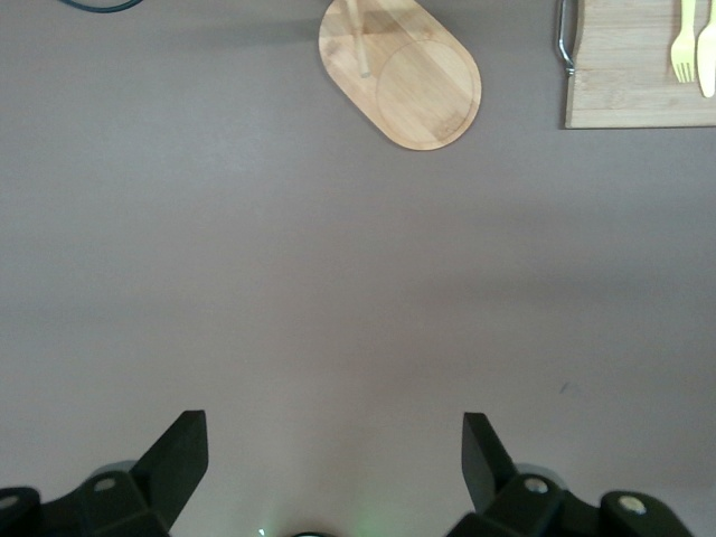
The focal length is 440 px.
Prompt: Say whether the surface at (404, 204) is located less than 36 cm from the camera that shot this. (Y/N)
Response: N

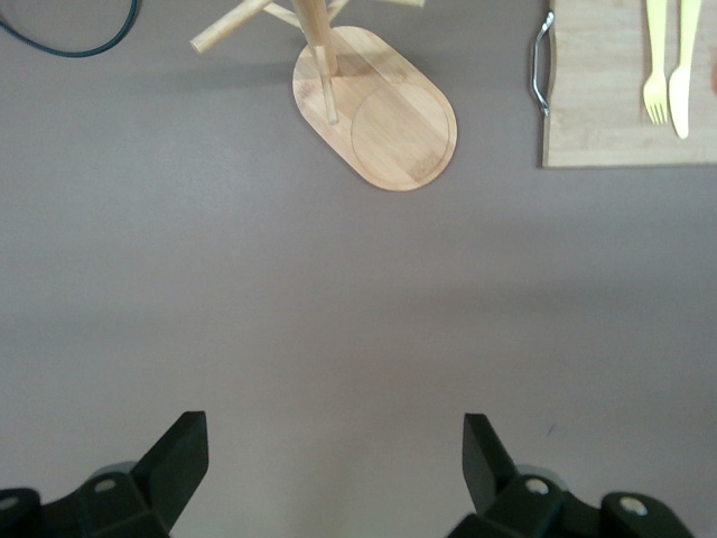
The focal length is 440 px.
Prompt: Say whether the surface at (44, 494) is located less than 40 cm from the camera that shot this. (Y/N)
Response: N

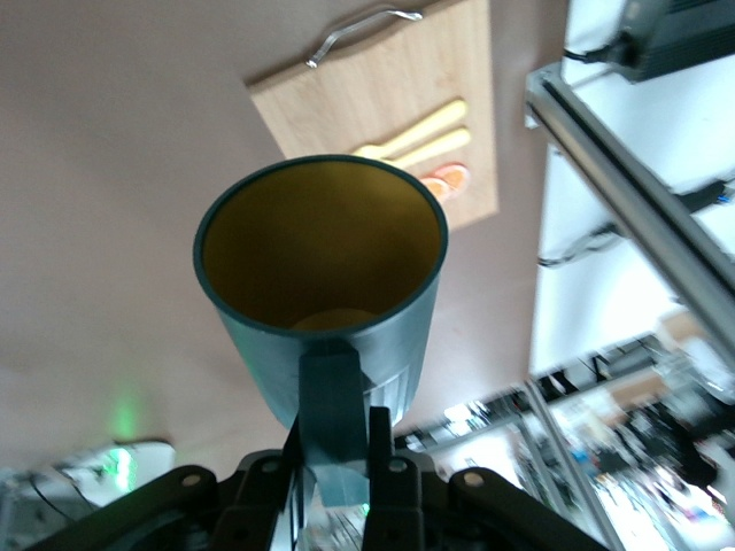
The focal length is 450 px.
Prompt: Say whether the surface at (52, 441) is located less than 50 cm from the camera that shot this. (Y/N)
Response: N

